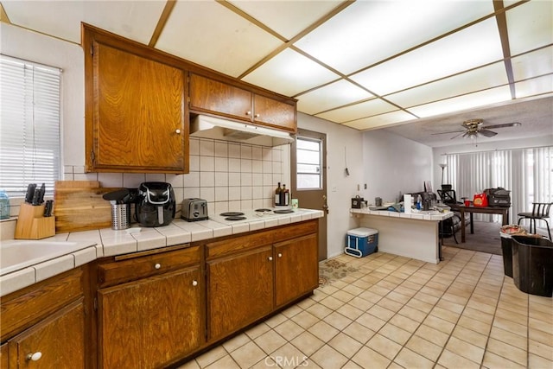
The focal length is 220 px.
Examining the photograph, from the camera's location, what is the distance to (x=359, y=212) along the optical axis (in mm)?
3814

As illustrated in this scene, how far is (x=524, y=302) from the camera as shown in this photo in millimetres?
2191

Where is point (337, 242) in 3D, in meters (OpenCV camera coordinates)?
(1.02, 0.97, 3.65)

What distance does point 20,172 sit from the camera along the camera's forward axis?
56.0 inches

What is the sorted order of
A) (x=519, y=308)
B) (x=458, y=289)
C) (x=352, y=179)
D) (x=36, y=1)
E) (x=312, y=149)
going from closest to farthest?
(x=36, y=1), (x=519, y=308), (x=458, y=289), (x=312, y=149), (x=352, y=179)

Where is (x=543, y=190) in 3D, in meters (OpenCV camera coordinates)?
(6.57, 0.15, 5.38)

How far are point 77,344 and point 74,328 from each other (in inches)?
3.4

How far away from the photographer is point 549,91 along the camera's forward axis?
2410 mm

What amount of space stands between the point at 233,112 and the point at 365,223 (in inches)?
127

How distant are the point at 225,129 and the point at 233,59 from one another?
0.58m

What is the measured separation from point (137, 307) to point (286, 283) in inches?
48.0

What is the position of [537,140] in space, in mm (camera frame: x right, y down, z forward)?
(6443, -1090, 5398)

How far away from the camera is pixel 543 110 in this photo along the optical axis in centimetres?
336

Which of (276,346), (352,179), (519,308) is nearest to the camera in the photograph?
(276,346)

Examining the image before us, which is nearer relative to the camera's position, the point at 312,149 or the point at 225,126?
the point at 225,126

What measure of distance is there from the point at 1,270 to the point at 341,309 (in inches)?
90.8

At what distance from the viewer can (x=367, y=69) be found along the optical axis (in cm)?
192

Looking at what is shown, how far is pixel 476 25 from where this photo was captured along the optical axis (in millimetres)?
1397

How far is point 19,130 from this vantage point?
4.68 feet

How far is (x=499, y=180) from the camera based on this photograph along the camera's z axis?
19.5 ft

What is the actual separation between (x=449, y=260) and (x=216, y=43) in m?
4.23

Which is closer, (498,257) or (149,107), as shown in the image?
(149,107)
